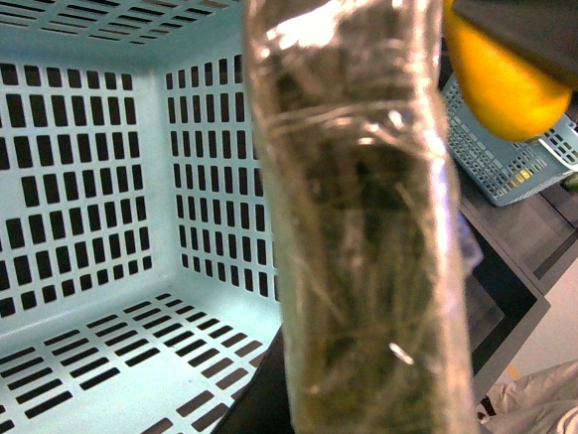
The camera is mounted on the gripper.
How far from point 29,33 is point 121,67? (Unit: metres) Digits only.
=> 0.060
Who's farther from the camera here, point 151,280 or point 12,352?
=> point 151,280
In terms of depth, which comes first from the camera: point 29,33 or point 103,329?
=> point 29,33
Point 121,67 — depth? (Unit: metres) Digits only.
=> 0.285
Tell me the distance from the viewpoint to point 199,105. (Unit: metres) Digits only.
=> 0.291
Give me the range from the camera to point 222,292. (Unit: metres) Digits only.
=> 0.319
